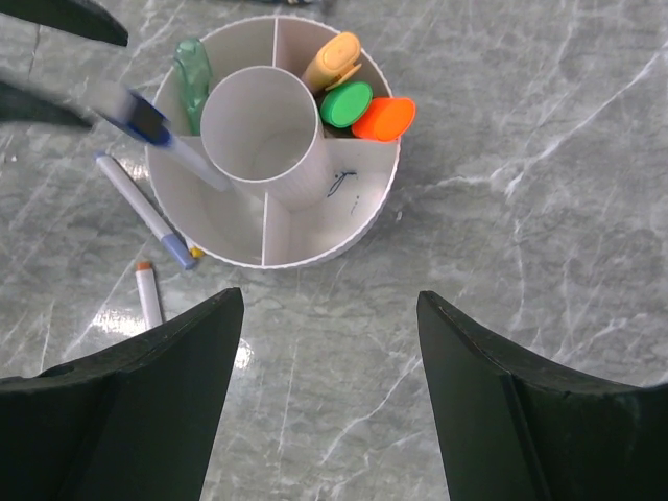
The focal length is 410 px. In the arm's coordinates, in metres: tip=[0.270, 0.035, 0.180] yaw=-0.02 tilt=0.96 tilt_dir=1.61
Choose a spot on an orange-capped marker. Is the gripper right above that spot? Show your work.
Orange-capped marker: pixel (388, 117)
Going straight down, the gripper lands at: (355, 289)
Gap right in the image ≈ 0.024 m
Gap up in the image ≈ 0.088 m
Image right, in the arm's axes = (cos(yaw), sin(yaw)) = (cos(-0.02), sin(-0.02)) = (1.000, -0.020)
Image up, in the arm's axes = (-sin(yaw), cos(yaw)) = (0.020, 1.000)
Move = gap right * image right + gap up * image up = 0.024 * (1.000, -0.020) + 0.088 * (0.020, 1.000) = (0.026, 0.088) m
Target = tip + move = (0.270, 0.035) + (0.026, 0.088) = (0.296, 0.123) m
Length of the move = sqrt(0.026^2 + 0.088^2) = 0.092 m
Lined up (within 0.02 m)? 0.092 >= 0.02, so no
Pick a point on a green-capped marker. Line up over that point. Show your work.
Green-capped marker: pixel (347, 101)
Going straight down, the gripper lands at: (355, 289)
Gap right in the image ≈ 0.003 m
Gap up in the image ≈ 0.095 m
Image right, in the arm's axes = (cos(yaw), sin(yaw)) = (cos(-0.02), sin(-0.02)) = (1.000, -0.020)
Image up, in the arm's axes = (-sin(yaw), cos(yaw)) = (0.020, 1.000)
Move = gap right * image right + gap up * image up = 0.003 * (1.000, -0.020) + 0.095 * (0.020, 1.000) = (0.005, 0.095) m
Target = tip + move = (0.270, 0.035) + (0.005, 0.095) = (0.275, 0.130) m
Length of the move = sqrt(0.005^2 + 0.095^2) = 0.095 m
Lined up to begin with (within 0.02 m)? 0.095 >= 0.02, so no
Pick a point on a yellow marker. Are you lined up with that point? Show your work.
Yellow marker: pixel (332, 65)
Going straight down, the gripper lands at: (355, 289)
Gap right in the image ≈ -0.002 m
Gap up in the image ≈ 0.108 m
Image right, in the arm's axes = (cos(yaw), sin(yaw)) = (cos(-0.02), sin(-0.02)) = (1.000, -0.020)
Image up, in the arm's axes = (-sin(yaw), cos(yaw)) = (0.020, 1.000)
Move = gap right * image right + gap up * image up = -0.002 * (1.000, -0.020) + 0.108 * (0.020, 1.000) = (0.000, 0.108) m
Target = tip + move = (0.270, 0.035) + (0.000, 0.108) = (0.270, 0.143) m
Length of the move = sqrt(0.000^2 + 0.108^2) = 0.108 m
Lined up (within 0.02 m)? 0.108 >= 0.02, so no
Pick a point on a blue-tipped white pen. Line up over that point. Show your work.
Blue-tipped white pen: pixel (117, 174)
Going straight down, the gripper lands at: (355, 289)
Gap right in the image ≈ -0.193 m
Gap up in the image ≈ 0.092 m
Image right, in the arm's axes = (cos(yaw), sin(yaw)) = (cos(-0.02), sin(-0.02)) = (1.000, -0.020)
Image up, in the arm's axes = (-sin(yaw), cos(yaw)) = (0.020, 1.000)
Move = gap right * image right + gap up * image up = -0.193 * (1.000, -0.020) + 0.092 * (0.020, 1.000) = (-0.191, 0.096) m
Target = tip + move = (0.270, 0.035) + (-0.191, 0.096) = (0.079, 0.131) m
Length of the move = sqrt((-0.191)^2 + 0.096^2) = 0.214 m
Lined up to begin with (within 0.02 m)? 0.214 >= 0.02, so no
